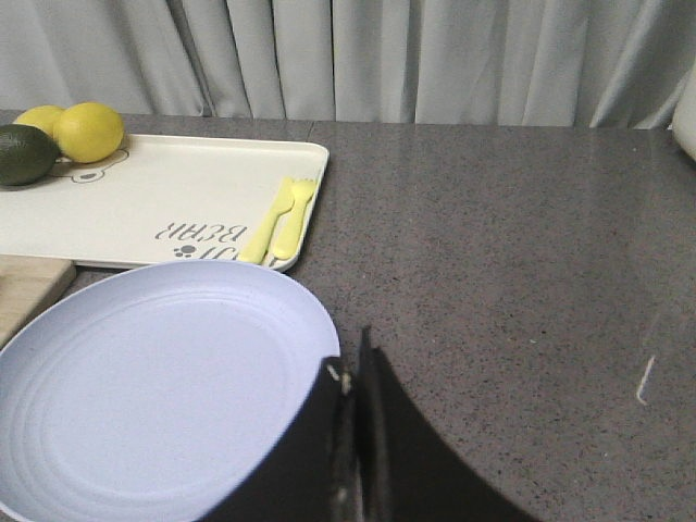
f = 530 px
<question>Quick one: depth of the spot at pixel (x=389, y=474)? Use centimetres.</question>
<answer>approx. 7.0 cm</answer>
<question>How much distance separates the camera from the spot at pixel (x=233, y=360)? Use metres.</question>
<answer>approx. 0.384 m</answer>
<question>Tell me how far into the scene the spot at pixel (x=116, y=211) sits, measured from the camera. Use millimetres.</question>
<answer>approx. 556 mm</answer>
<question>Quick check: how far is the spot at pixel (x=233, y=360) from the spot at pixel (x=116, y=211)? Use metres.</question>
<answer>approx. 0.260 m</answer>
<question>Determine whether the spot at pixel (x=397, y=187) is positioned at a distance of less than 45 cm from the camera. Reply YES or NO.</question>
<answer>NO</answer>
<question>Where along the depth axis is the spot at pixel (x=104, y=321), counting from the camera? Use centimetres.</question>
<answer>approx. 40.9 cm</answer>
